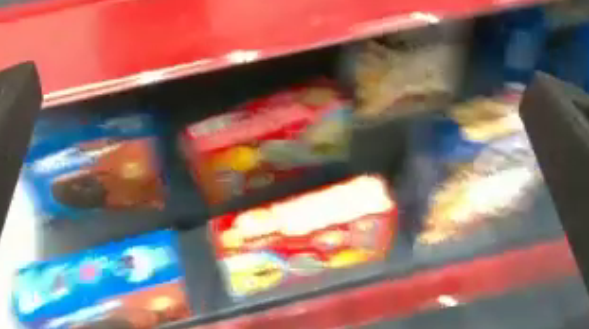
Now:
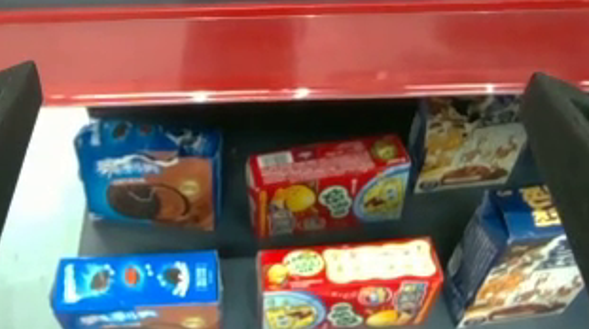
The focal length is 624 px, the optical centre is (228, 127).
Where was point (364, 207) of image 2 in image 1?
[311, 154]
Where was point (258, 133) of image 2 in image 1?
[186, 104]
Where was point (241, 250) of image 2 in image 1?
[195, 221]
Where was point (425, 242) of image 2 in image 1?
[373, 178]
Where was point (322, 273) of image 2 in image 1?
[276, 229]
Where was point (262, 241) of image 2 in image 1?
[213, 208]
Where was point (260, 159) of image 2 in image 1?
[192, 129]
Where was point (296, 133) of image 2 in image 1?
[223, 96]
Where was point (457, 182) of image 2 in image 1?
[395, 112]
